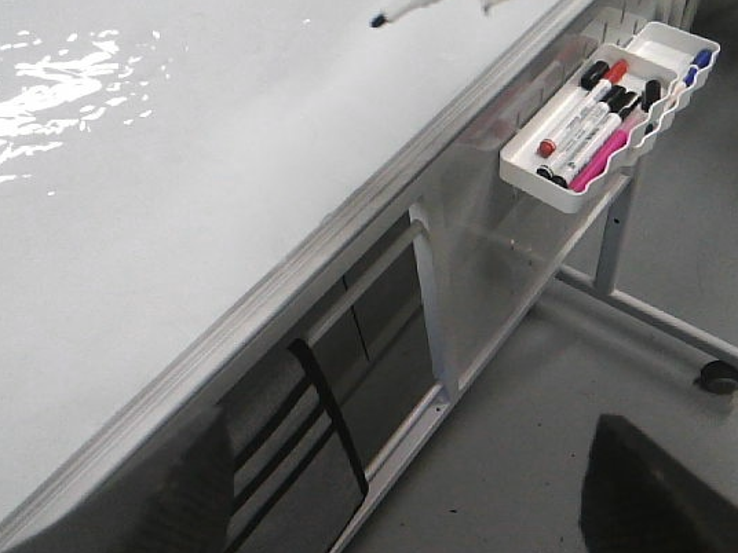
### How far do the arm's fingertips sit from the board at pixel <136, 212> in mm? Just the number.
246

